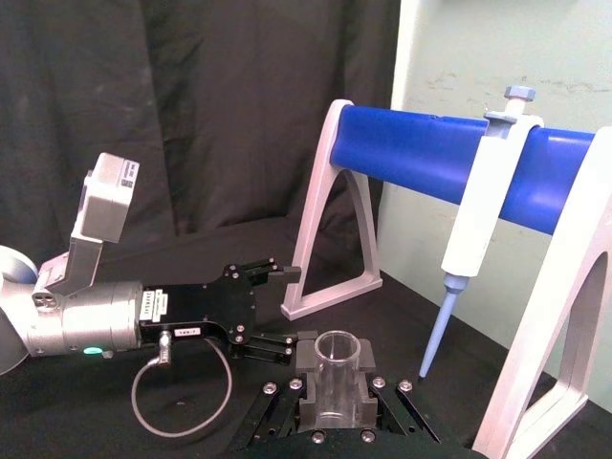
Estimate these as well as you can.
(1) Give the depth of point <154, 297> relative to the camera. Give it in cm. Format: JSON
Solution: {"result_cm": 32.3}
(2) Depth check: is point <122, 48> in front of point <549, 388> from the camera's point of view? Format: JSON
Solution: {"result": false}
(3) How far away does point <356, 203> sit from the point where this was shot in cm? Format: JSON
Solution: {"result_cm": 51.8}
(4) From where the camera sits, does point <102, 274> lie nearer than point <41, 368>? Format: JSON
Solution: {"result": false}
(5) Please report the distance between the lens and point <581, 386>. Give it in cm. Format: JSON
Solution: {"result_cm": 35.3}
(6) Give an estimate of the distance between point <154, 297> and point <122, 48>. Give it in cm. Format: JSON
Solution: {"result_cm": 47.0}
